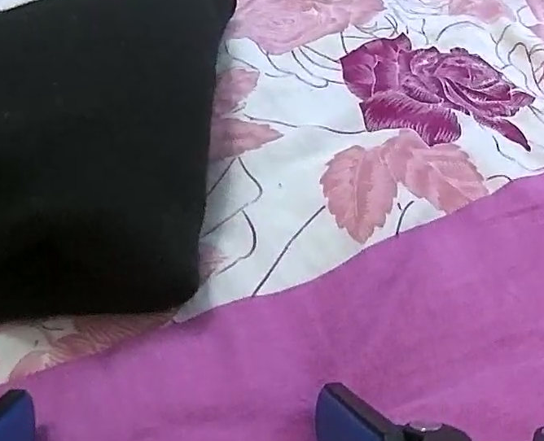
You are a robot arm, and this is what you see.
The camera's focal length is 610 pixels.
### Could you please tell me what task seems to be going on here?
Possibly handling or arranging fabric

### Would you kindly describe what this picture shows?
A black cloth-like item and a plain magenta fabric lie over a white floral-printed cloth, with parts of a dark gripper visible at the bottom edge.

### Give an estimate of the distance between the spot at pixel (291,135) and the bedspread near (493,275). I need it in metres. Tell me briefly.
Straight line: 0.098 metres.

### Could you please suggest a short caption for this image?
Black and magenta fabrics on floral cloth

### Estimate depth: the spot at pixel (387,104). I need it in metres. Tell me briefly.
About 0.255 metres from the camera.

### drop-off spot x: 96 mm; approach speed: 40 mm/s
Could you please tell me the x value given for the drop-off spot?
The drop-off spot's x value is 96 mm.

